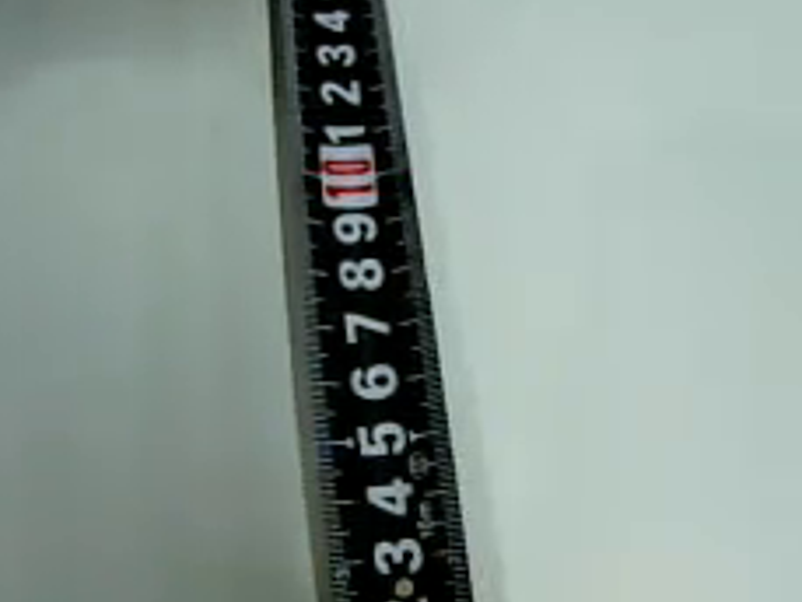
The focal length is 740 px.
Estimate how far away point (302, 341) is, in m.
0.127
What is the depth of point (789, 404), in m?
0.136
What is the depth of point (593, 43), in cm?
15.6
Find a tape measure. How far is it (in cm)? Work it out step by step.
Pixel: (369, 386)
Endpoints: (292, 311), (424, 294)
Apparent size = √((424 - 292)² + (311 - 294)²) = 133 px
Real size ≈ 2.3 cm
Depth = focal length × real size / apparent size = 740 × 2.3 / 133 = 12.8 cm
